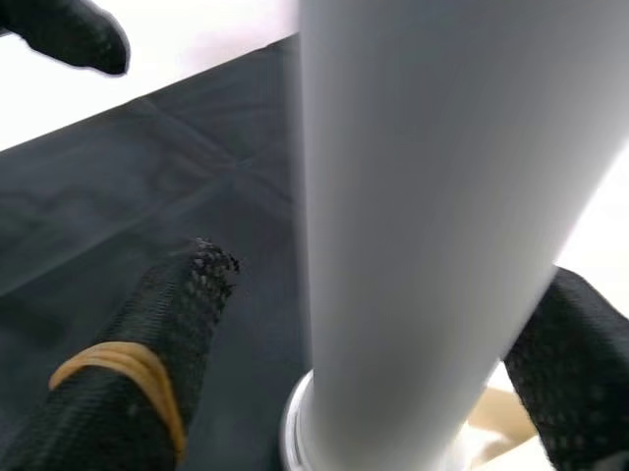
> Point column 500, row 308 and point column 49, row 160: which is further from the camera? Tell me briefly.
Point column 49, row 160, by depth.
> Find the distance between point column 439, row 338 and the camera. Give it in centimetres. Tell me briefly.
About 7.2 cm.
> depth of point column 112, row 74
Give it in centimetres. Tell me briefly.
It's roughly 15.3 cm from the lens.
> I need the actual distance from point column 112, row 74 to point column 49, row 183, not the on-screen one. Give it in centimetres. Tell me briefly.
Roughly 19.5 cm.
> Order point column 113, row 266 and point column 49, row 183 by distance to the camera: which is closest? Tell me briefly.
Looks like point column 113, row 266.
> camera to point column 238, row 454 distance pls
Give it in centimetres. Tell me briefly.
Depth: 15.3 cm.
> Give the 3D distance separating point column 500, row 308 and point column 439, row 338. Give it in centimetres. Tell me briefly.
Estimated: 1.3 cm.
